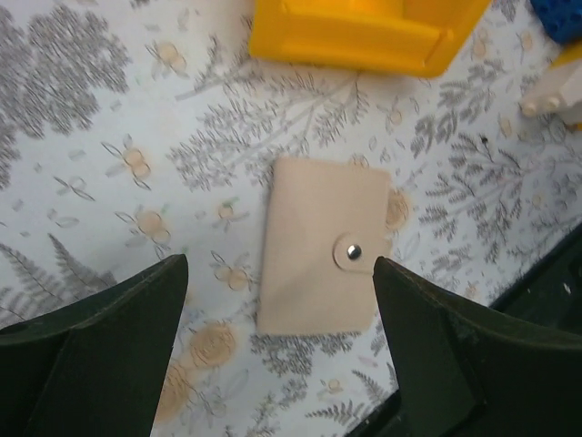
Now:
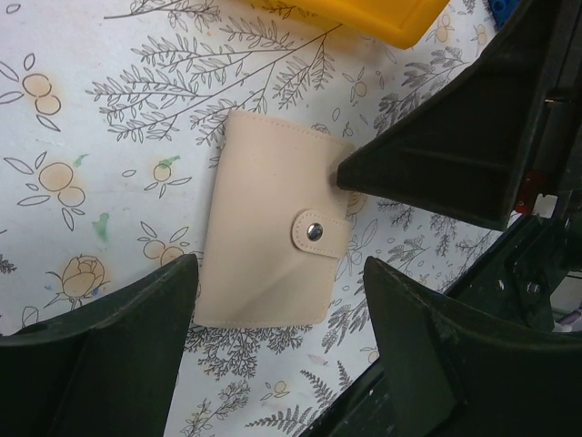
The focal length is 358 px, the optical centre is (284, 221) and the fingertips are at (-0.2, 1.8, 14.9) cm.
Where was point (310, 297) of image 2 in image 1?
[354, 308]
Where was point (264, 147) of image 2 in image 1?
[306, 184]
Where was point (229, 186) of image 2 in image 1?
[277, 218]
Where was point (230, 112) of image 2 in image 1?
[277, 156]
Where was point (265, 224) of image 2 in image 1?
[311, 248]
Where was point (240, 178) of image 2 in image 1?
[287, 213]
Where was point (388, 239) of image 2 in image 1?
[432, 251]
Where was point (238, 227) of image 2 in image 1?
[288, 252]
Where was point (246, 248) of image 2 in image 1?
[296, 270]
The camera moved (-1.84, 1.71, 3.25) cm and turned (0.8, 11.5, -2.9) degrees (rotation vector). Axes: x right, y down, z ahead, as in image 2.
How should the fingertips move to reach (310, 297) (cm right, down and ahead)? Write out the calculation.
Match in image 1: (354, 308)
Lens distortion: small
Corrected for the turn = (354, 308) rotated by (-0.8, -11.5, 2.9) degrees = (277, 313)
Disparity in x = 277 - 310 = -33 px
Pixels from centre = 277 - 284 = -7 px
Depth = (focal length * move right - pixels from centre * move ahead) / disparity = (358 * (-1.84) - (-7) * 3.25) / (-33) = (-658.72 - (-22.75)) / (-33) = -635.97 / (-33) = 19.3 cm
Right of the camera = (x - centre x) * depth / focal length = (310 - 284) * 19.3 / 358 = 1.4 cm
Down from the camera = (y - centre y) * depth / focal length = (297 - 221) * 19.3 / 358 = 4.1 cm
From the fingertips = (right, down, depth) - fingertips = (1.4, 4.1, 19.3) - (-0.2, 1.8, 14.9) = (1.6, 2.3, 4.4) cm
Would closing now pinch that exact spot? no
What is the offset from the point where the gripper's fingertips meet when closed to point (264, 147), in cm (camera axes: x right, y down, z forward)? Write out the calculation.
Match in image 1: (306, 184)
Lens distortion: small
Corrected for the turn = (306, 184) rotated by (-0.8, -11.5, 2.9) degrees = (236, 188)
Disparity in y = 188 - 147 = 41 px
Pixels from centre = 188 - 221 = -33 px
Depth = (focal length * move down - pixels from centre * move ahead) / disparity = (358 * 1.71 - (-33) * 3.25) / 41 = (612.18 - (-107.25)) / 41 = 719.43 / 41 = 17.5 cm
Right of the camera = (x - centre x) * depth / focal length = (264 - 284) * 17.5 / 358 = -1.0 cm
Down from the camera = (y - centre y) * depth / focal length = (147 - 221) * 17.5 / 358 = -3.6 cm
From the fingertips = (right, down, depth) - fingertips = (-1.0, -3.6, 17.5) - (-0.2, 1.8, 14.9) = (-0.8, -5.4, 2.6) cm
Would closing now pinch that exact spot? no
